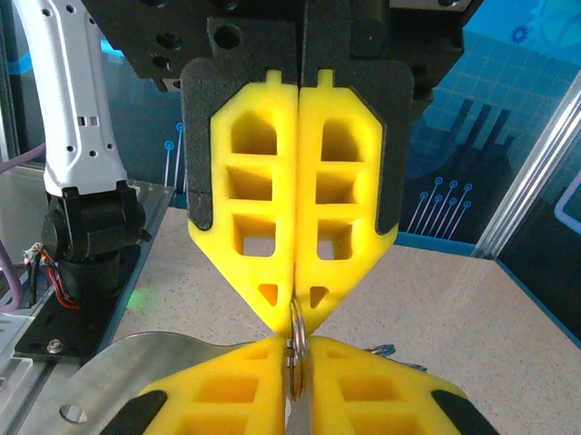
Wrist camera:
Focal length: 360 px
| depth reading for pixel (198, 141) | 8.0 centimetres. |
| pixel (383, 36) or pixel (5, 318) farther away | Pixel (5, 318). |
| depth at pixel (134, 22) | 8.4 centimetres. |
